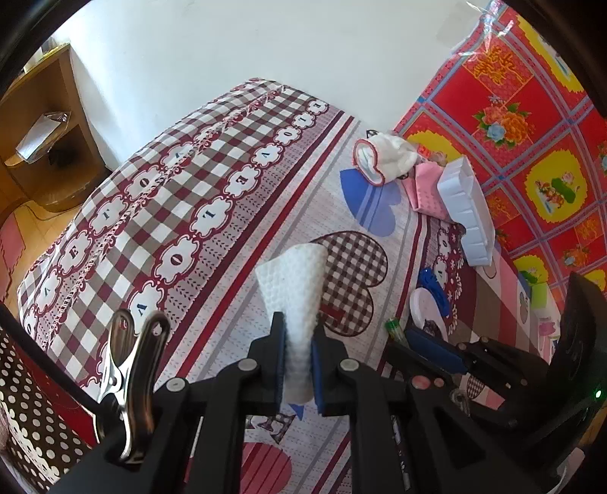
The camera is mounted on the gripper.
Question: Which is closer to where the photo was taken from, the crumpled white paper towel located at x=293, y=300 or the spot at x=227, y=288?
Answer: crumpled white paper towel located at x=293, y=300

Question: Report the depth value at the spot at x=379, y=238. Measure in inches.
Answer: 7.5

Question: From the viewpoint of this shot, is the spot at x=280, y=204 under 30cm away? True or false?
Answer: true

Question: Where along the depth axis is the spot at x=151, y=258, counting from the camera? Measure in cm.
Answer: 12.2

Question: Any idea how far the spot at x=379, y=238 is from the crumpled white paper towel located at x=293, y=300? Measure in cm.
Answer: 11.4

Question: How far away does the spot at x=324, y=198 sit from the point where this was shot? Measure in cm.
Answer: 18.6

